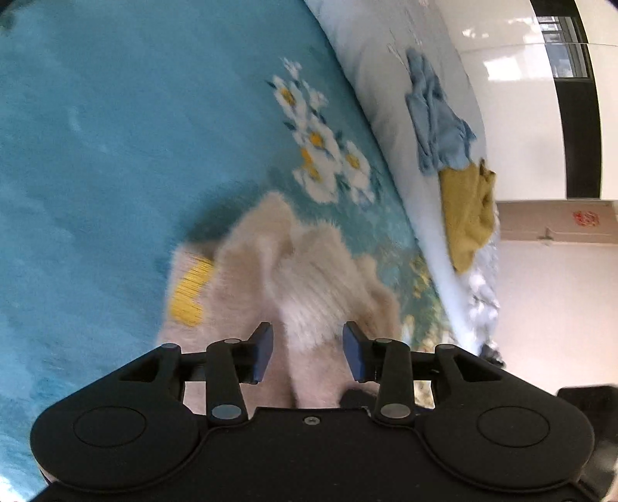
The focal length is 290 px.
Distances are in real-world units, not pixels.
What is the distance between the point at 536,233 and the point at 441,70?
8.762ft

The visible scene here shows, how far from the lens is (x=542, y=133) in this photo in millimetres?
1175

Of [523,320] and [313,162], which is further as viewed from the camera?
[523,320]

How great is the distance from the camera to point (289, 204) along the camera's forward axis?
0.299m

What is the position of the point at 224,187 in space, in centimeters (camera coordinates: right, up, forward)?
(-7.8, 6.1, 24.2)

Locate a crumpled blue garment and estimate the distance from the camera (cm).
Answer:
(437,120), 51.2 cm

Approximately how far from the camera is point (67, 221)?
0.141 m

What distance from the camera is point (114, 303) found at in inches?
6.66

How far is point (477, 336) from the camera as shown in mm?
867

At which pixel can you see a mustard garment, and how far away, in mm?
(467,212), 569 mm

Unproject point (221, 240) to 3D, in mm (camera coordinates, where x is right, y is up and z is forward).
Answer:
(-79, 14, 241)

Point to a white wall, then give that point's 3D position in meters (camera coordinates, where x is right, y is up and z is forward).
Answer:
(541, 270), at (2.219, -0.133, 2.173)

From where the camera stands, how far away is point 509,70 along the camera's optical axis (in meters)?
1.041

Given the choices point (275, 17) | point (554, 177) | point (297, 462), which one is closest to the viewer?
point (297, 462)

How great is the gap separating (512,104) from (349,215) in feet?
5.145

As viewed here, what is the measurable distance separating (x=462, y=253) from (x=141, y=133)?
640mm

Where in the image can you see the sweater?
(309, 294)

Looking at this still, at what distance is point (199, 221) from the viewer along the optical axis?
0.736 ft

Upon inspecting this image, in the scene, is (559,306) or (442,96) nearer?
(442,96)

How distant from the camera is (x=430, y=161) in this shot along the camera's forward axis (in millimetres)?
458

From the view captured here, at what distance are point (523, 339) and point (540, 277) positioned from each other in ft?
2.221

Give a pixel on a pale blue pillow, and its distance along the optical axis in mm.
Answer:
[379,77], 357 mm
